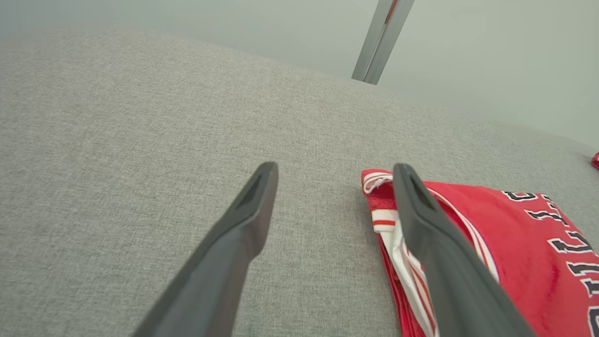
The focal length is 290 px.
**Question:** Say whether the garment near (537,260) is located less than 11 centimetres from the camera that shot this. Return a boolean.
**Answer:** false

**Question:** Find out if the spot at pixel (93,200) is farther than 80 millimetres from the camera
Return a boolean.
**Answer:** true

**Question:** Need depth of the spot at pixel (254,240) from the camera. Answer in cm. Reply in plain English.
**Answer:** The spot at pixel (254,240) is at a depth of 8.0 centimetres.

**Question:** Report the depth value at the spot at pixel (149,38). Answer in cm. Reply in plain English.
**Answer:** Along the camera's viewing axis, the spot at pixel (149,38) is 39.0 centimetres out.

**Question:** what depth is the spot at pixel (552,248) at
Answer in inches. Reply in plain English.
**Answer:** Along the camera's viewing axis, the spot at pixel (552,248) is 7.7 inches out.

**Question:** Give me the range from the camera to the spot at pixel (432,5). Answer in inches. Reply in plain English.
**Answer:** Looking through the camera, the spot at pixel (432,5) is about 24.4 inches away.

